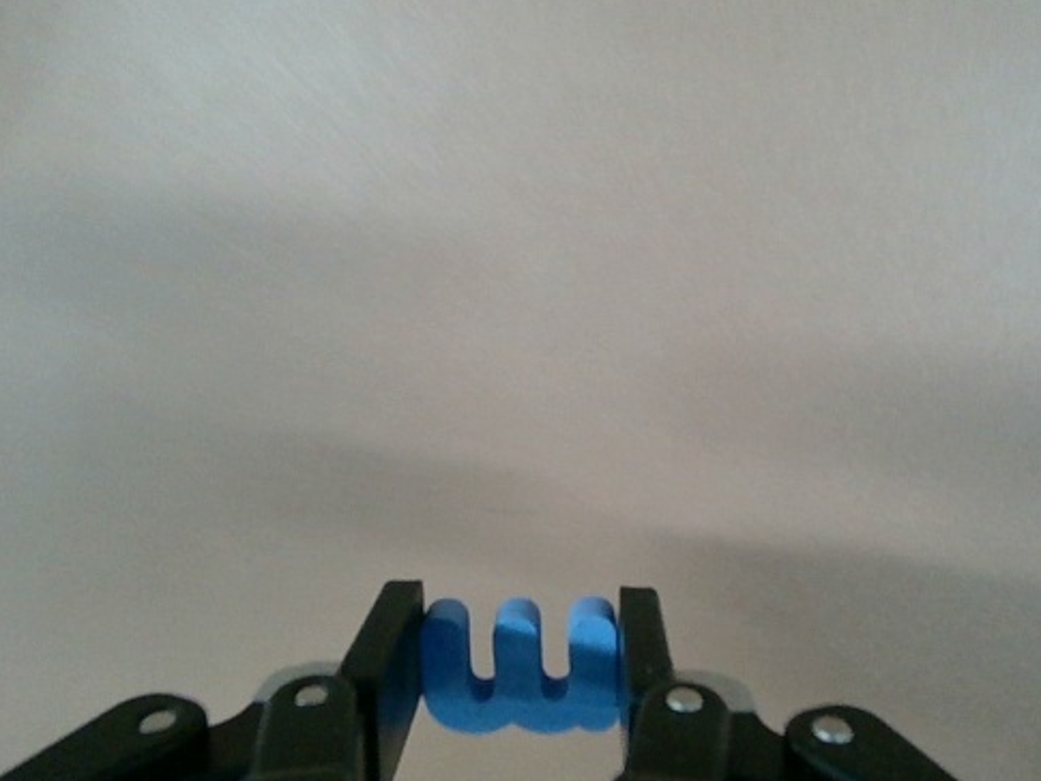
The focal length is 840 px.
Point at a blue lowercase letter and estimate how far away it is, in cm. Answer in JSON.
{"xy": [522, 668], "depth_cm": 15.1}
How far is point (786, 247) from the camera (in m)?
0.240
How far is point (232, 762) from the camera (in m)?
0.108
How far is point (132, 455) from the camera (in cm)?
27.6
